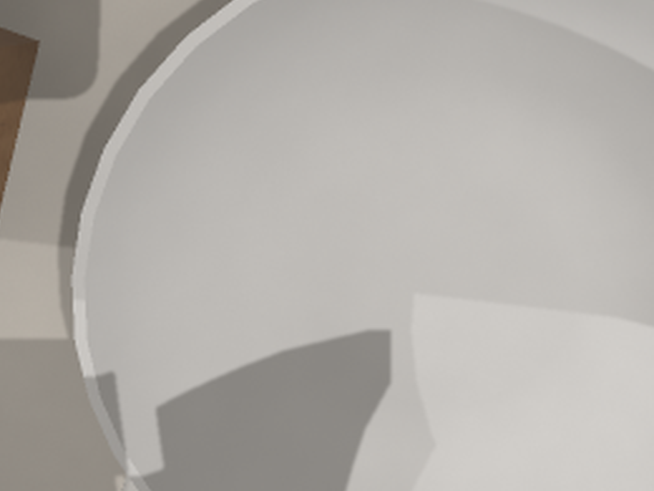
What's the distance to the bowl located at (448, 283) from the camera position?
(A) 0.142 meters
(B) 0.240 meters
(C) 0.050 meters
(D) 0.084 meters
B
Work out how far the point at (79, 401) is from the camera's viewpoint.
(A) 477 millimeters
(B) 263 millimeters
B
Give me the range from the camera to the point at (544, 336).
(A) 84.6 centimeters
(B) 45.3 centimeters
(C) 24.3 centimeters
C
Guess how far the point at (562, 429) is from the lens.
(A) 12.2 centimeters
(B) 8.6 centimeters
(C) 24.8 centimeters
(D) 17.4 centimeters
C
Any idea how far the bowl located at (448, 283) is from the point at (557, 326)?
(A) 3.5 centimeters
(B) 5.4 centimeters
A
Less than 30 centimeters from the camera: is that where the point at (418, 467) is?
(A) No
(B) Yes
B
